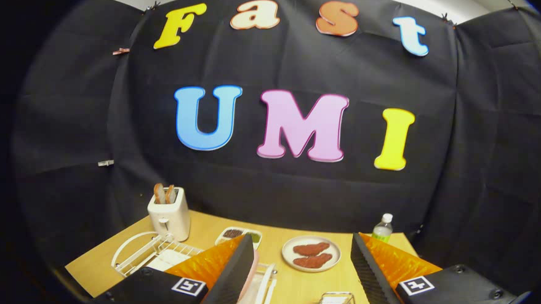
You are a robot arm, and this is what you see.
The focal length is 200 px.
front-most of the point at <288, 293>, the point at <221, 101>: point at <288, 293>
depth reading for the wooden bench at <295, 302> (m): 0.375
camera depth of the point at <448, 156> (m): 0.712
